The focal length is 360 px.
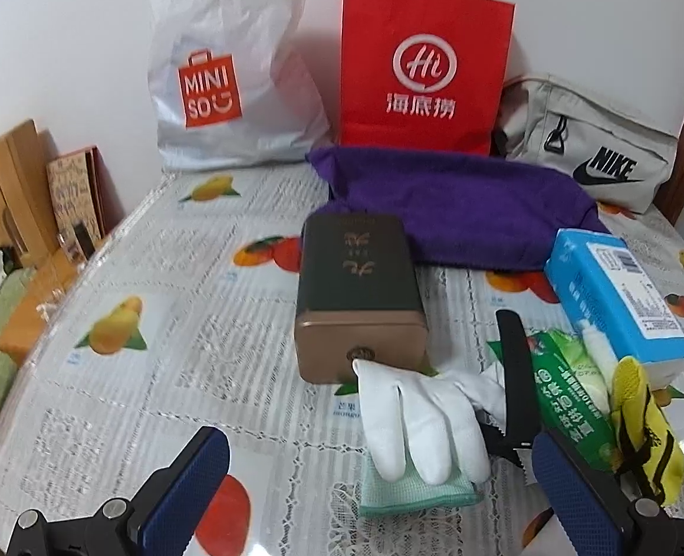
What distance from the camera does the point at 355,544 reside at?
6.21 inches

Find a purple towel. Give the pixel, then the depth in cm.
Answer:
[457,206], 41.6 cm

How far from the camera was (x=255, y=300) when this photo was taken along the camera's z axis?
303 mm

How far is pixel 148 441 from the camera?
0.20 meters

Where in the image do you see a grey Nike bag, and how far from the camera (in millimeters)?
(587, 153), 437 millimeters

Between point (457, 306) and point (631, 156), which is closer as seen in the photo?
point (457, 306)

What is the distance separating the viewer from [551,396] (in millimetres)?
193

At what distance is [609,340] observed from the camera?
0.729ft

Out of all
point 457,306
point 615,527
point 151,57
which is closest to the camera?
point 615,527

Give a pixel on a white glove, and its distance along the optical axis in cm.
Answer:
(422, 425), 18.2 cm

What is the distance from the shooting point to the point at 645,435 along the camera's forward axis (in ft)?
0.51

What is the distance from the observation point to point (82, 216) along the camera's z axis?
2.209ft

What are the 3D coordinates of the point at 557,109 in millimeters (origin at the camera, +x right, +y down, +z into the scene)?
(309, -267, 432)

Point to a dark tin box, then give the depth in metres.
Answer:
[358, 295], 0.219 metres

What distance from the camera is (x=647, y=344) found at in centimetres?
19.3

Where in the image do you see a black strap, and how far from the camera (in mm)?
[516,366], 207 mm

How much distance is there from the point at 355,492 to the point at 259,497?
0.06 m

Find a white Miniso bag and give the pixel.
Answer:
(228, 71)

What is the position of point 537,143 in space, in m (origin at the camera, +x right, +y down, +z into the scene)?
(0.288, -0.216, 0.468)

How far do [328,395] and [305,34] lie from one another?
0.56 metres

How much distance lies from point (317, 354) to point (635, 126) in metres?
0.61

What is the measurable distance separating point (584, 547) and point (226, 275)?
0.33 meters

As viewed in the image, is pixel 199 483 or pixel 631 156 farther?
pixel 631 156
